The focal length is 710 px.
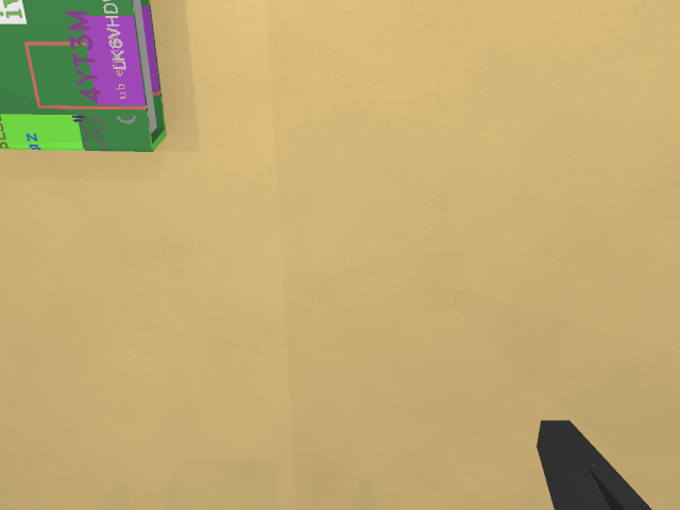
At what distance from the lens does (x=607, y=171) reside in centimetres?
18.3

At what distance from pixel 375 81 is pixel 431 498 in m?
0.146

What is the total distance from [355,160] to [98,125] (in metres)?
0.065

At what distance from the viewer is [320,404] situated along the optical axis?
0.226 m

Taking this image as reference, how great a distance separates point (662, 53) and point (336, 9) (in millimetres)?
78

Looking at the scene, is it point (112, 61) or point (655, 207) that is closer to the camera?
point (112, 61)

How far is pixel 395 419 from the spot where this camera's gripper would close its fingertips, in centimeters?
14.0

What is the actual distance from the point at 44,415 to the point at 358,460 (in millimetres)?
106

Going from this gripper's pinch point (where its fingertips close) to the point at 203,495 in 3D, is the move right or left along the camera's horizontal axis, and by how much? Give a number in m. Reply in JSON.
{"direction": "left", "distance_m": 0.038}

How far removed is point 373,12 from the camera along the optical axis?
0.547 ft

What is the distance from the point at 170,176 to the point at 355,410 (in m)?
0.094

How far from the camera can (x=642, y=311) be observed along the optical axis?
20.3cm

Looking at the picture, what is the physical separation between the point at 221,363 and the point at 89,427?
55mm

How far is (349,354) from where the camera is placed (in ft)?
0.707

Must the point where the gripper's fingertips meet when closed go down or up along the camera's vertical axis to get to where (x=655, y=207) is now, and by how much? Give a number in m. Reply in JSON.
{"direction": "up", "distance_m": 0.036}

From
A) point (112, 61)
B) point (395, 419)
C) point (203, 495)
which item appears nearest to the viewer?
point (112, 61)

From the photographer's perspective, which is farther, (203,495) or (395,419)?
(203,495)

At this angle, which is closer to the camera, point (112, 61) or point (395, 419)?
point (112, 61)

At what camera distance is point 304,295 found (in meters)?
0.206

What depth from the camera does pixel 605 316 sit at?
0.670 ft

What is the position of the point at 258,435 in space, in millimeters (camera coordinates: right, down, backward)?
(-27, 60, -234)

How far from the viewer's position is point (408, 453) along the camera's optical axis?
0.767ft

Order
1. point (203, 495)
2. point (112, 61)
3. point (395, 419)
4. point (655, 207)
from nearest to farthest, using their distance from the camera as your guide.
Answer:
1. point (112, 61)
2. point (655, 207)
3. point (395, 419)
4. point (203, 495)

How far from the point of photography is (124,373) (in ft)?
0.735

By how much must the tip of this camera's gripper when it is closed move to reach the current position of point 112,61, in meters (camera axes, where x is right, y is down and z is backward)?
(-0.043, -0.068, -0.070)

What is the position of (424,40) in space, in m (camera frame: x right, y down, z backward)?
(0.020, -0.051, -0.169)

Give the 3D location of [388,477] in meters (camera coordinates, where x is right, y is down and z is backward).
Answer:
(0.016, 0.075, -0.240)
